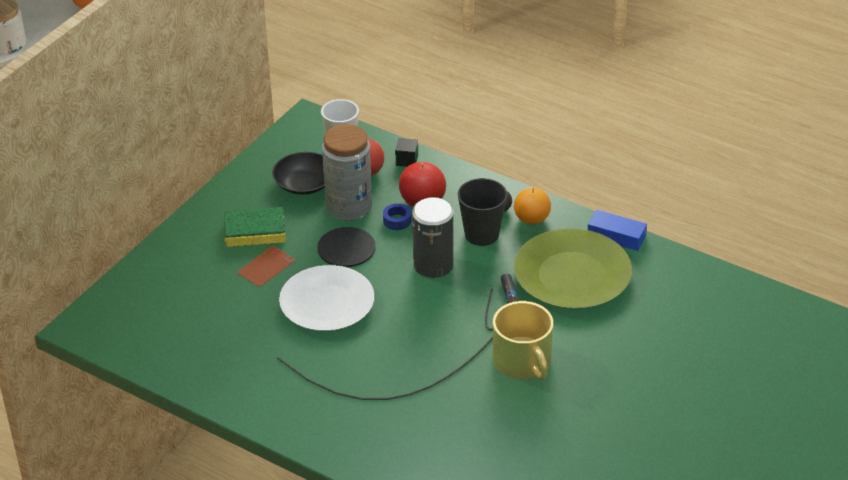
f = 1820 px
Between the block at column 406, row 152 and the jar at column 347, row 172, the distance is 0.6 feet.
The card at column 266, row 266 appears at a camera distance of 9.8 feet.
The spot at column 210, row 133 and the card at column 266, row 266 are 1.2 feet apart.
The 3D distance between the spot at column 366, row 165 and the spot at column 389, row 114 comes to 4.4 feet.
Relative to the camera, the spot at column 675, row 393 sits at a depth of 9.1 feet.
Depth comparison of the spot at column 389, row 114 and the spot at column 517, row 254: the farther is the spot at column 389, row 114.
